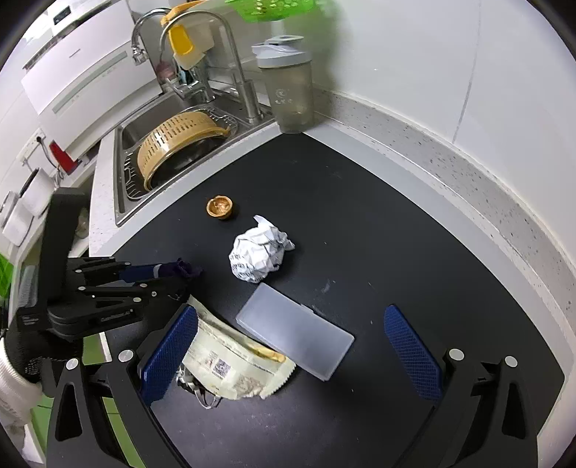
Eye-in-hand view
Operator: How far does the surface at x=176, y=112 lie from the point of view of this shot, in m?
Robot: Relative to the camera, the surface at x=176, y=112 sits at a depth of 0.832 meters.
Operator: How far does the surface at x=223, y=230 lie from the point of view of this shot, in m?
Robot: Relative to the camera, the surface at x=223, y=230 sits at a depth of 0.283 meters.
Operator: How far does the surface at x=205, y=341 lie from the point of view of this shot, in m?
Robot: Relative to the camera, the surface at x=205, y=341 sits at a depth of 0.182 meters.
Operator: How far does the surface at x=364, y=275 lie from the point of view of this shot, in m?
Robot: Relative to the camera, the surface at x=364, y=275 sits at a depth of 0.223 meters.
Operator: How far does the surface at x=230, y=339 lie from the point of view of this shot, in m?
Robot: Relative to the camera, the surface at x=230, y=339 sits at a depth of 0.184 meters.
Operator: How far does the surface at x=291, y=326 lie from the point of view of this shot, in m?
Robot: Relative to the camera, the surface at x=291, y=326 sits at a depth of 0.199 meters.
